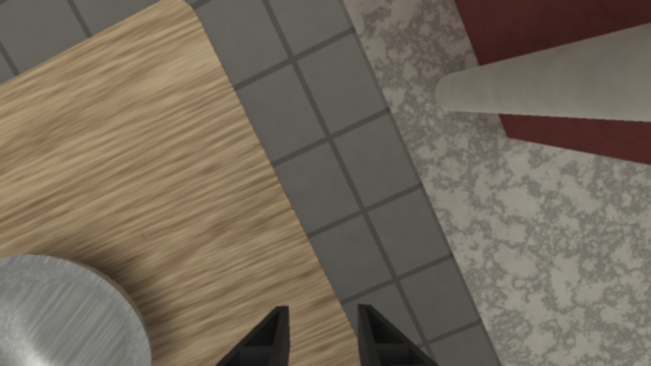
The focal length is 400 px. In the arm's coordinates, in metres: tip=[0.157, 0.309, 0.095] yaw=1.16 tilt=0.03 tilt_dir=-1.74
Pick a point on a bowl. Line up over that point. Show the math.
Bowl: pixel (67, 316)
Where the gripper would land: (326, 246)
Offset right in the image: about -0.116 m
Offset up in the image: about -0.030 m
Image right, in the arm's axes = (cos(yaw), sin(yaw)) = (cos(1.16), sin(1.16)) = (0.399, 0.917)
Image up, in the arm's axes = (-sin(yaw), cos(yaw)) = (-0.917, 0.399)
Move = offset right * image right + offset up * image up = -0.116 * (0.399, 0.917) + (-0.030) * (-0.917, 0.399) = (-0.019, -0.118) m
New position = tip + move = (0.157, 0.309) + (-0.019, -0.118) = (0.138, 0.191) m
Distance to move = sqrt((-0.019)^2 + (-0.118)^2) = 0.120 m
Already lined up (within 0.02 m)? 0.120 >= 0.02, so no
